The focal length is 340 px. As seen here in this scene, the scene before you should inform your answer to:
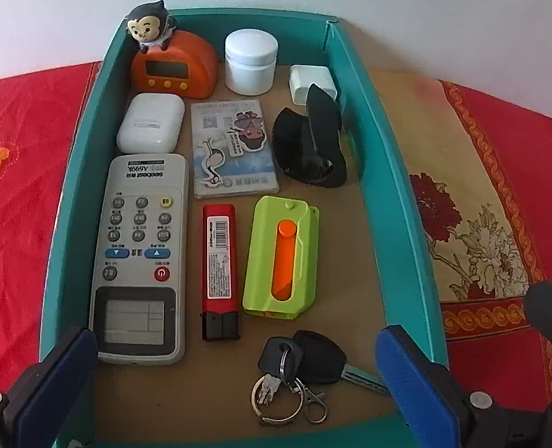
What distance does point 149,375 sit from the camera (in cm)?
17.3

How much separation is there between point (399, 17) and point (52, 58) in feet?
1.238

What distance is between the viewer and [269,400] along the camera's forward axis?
173 millimetres

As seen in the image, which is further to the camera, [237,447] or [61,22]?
[61,22]

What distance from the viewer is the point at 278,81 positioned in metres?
0.304

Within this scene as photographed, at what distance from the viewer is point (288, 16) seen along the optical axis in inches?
10.75

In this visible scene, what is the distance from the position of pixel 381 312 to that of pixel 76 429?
0.196 metres

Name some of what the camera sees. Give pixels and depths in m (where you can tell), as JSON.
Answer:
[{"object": "orange monkey clock", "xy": [173, 63], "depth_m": 0.249}, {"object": "green cutter", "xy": [283, 260], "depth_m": 0.203}, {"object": "teal tray", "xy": [379, 148], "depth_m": 0.215}, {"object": "red lighter", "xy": [220, 265], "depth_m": 0.201}, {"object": "grey remote", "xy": [140, 257], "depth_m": 0.193}, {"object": "black strap", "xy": [310, 142]}]

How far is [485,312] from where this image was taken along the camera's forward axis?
222 millimetres

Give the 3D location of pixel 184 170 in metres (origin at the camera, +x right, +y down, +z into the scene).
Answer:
(-0.064, -0.038, 0.226)

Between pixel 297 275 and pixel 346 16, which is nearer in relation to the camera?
pixel 297 275

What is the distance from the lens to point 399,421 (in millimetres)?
166

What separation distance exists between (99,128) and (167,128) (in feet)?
0.177

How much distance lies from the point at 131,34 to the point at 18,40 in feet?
0.540

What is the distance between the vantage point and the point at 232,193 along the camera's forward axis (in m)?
0.237

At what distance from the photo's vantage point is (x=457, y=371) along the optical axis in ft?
0.649

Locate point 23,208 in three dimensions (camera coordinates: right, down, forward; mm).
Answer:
(-200, -13, 212)

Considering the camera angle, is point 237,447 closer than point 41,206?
Yes
